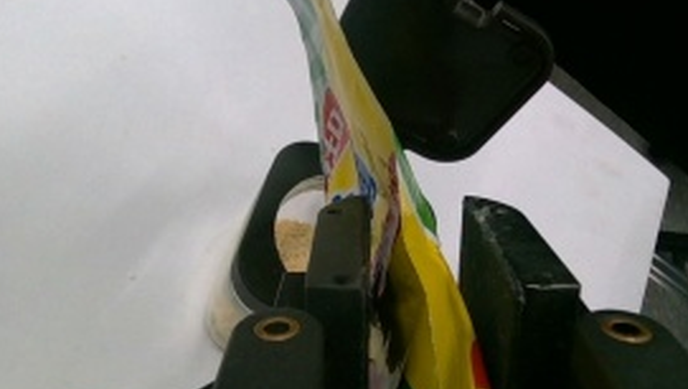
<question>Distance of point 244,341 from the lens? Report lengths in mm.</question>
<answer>Depth: 70 millimeters.</answer>
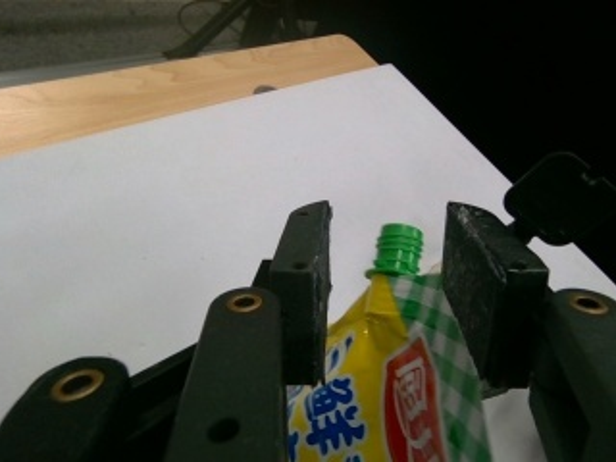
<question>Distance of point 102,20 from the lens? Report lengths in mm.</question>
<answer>Depth: 1480 millimeters.</answer>
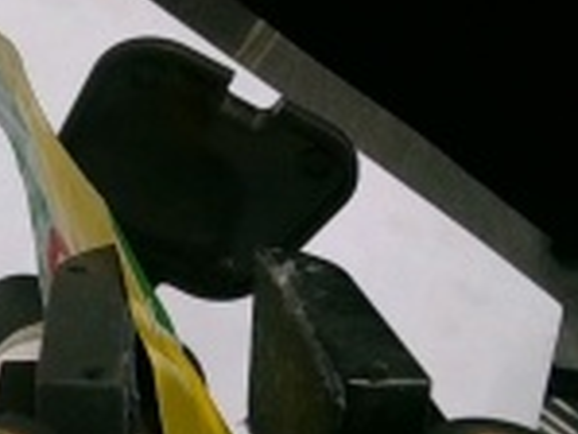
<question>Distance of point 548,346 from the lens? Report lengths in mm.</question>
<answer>Depth: 480 millimeters.</answer>
